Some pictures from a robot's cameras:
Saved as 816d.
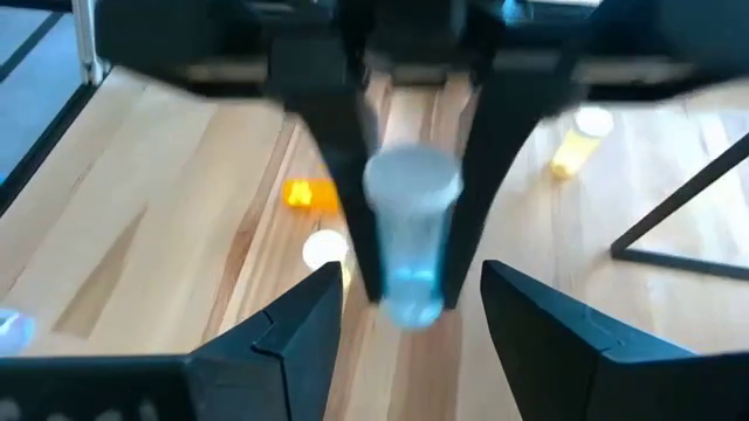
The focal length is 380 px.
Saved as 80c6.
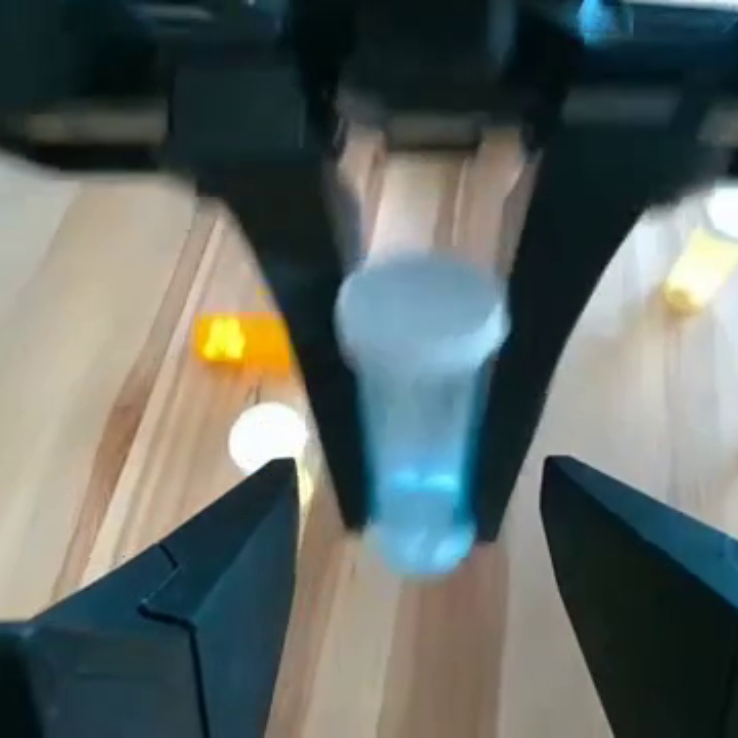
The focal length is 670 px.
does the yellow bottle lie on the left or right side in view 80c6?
Right.
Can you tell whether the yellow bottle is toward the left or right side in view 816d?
Right.
